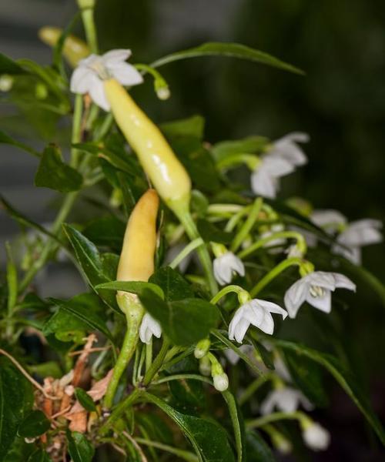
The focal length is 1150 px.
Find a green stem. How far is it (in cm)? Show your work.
Pixel: (127, 345)
Opposite edges: (108, 408), (135, 301)
Apparent size = sqrt((135 - 108)**2 + (408 - 301)**2) = 110 px
Actual size ~ 2.8 cm
Depth = focal length * actual size / apparent size = 1150 * 2.8 / 110 = 29.3 cm
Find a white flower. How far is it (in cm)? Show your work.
Pixel: (102, 72)
Opposite edges: (71, 87), (132, 65)
Apparent size = sqrt((132 - 71)**2 + (87 - 65)**2) = 65 px
Actual size ~ 1.9 cm
Depth = focal length * actual size / apparent size = 1150 * 1.9 / 65 = 33.6 cm
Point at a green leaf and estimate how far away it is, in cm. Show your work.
Pixel: (226, 52)
Opposite edges: (154, 61), (302, 71)
Apparent size = sqrt((302 - 154)**2 + (71 - 61)**2) = 148 px
Actual size ~ 4.5 cm
Depth = focal length * actual size / apparent size = 1150 * 4.5 / 148 = 35.0 cm
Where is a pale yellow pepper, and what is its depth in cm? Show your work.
Pixel: (149, 148)
Opposite edges: (108, 78), (188, 208)
Apparent size = sqrt((188 - 108)**2 + (208 - 78)**2) = 153 px
Actual size ~ 4.4 cm
Depth = focal length * actual size / apparent size = 1150 * 4.4 / 153 = 33.1 cm
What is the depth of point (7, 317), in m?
0.330
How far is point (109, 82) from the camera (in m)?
0.338
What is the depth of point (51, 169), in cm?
32.2
